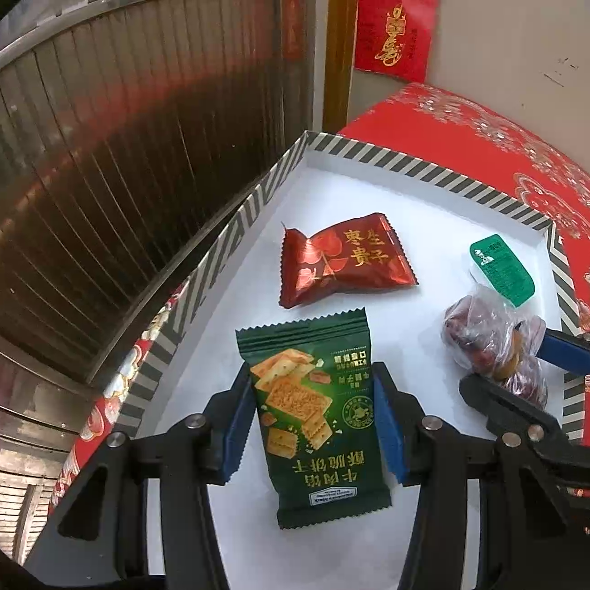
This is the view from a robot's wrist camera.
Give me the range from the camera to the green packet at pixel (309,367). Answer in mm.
Roughly 103 mm
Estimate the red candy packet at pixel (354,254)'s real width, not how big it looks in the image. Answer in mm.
Roughly 39 mm
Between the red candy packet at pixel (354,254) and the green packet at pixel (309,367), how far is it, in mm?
Roughly 72 mm
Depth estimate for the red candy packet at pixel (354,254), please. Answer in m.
Roughly 0.149 m
